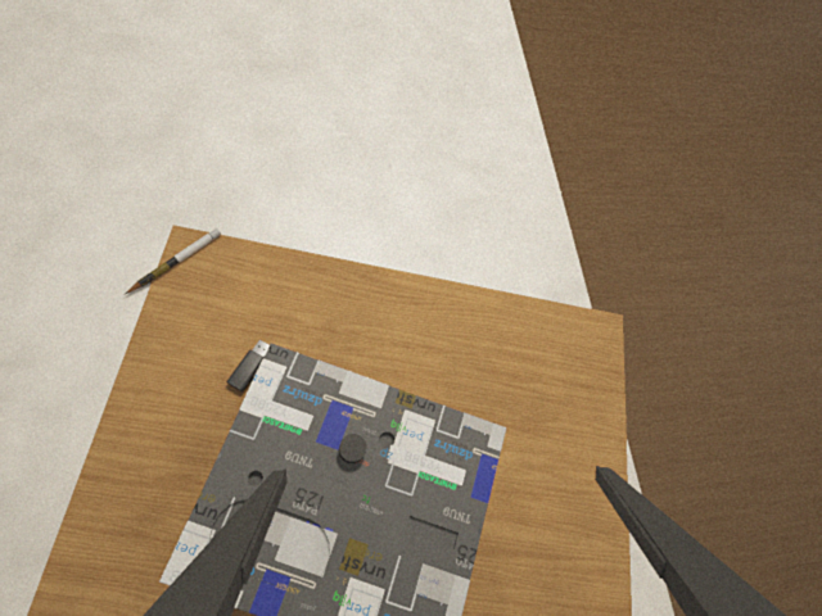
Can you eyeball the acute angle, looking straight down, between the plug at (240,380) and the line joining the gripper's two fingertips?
61 deg.
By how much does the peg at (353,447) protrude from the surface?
13 millimeters.
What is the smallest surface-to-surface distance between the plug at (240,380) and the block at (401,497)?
5 millimeters.
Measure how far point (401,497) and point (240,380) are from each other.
170 millimeters.
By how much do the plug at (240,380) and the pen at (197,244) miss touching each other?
109 millimeters.
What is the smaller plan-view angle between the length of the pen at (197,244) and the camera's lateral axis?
45 deg.
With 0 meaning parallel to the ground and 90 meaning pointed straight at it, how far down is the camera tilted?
65 deg.
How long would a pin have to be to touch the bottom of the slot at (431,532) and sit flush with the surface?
4 millimeters.
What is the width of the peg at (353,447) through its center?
21 millimeters.
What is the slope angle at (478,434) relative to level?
0 deg.
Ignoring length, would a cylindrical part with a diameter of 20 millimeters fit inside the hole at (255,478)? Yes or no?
No.
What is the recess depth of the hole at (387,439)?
5 millimeters.
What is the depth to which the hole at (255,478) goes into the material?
7 millimeters.
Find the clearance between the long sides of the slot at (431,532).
12 millimeters.
